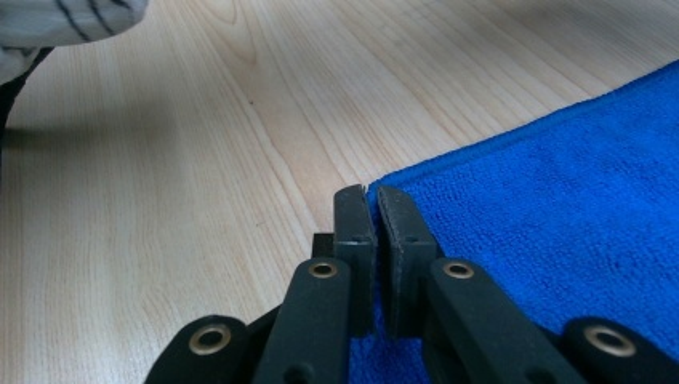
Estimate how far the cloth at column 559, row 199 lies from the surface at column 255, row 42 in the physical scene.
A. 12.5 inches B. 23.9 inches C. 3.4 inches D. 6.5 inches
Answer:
D
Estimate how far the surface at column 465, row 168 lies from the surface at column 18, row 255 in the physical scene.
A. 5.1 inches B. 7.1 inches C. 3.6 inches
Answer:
B
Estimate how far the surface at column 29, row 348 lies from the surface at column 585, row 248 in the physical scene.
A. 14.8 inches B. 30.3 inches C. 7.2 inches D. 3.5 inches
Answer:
C
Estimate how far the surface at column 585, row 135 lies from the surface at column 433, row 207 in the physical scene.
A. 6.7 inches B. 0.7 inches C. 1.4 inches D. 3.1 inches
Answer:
D
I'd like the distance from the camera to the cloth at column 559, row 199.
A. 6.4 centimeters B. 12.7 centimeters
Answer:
B
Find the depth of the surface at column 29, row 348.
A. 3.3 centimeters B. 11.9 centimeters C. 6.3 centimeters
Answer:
B
